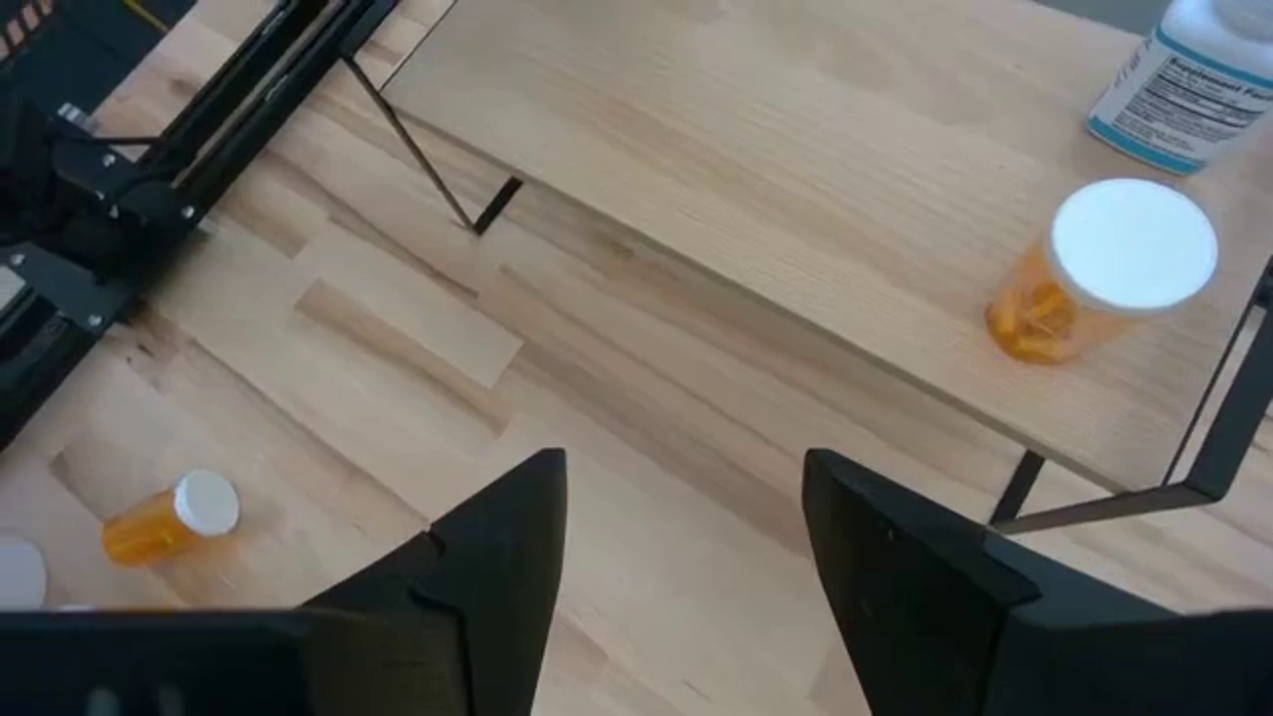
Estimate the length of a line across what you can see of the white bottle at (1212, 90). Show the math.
Actual span ≈ 5.1 cm
Endpoints: (1147, 40), (1256, 123)
Span in the image = √((1256 − 1147)² + (123 − 40)²) = 137 px
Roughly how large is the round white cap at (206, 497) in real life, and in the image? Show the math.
Actual span ≈ 4.3 cm
Endpoints: (206, 472), (206, 536)
Span in the image = 536 − 472 = 64 px
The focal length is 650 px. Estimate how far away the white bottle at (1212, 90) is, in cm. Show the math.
Distance = focal length × actual span ÷ span in the image = 650 × 5.1 ÷ 137 = 24.2 cm
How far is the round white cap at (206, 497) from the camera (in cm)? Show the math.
Distance = focal length × actual span ÷ span in the image = 650 × 4.3 ÷ 64 = 43.7 cm
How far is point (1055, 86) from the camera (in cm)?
29.2
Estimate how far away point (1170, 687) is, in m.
0.043
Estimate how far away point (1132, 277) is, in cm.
19.4
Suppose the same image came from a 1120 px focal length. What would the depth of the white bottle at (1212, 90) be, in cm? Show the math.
Distance = focal length × actual span ÷ span in the image = 1120 × 5.1 ÷ 137 = 41.7 cm
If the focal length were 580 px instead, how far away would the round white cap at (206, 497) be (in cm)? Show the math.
Distance = focal length × actual span ÷ span in the image = 580 × 4.3 ÷ 64 = 39.0 cm
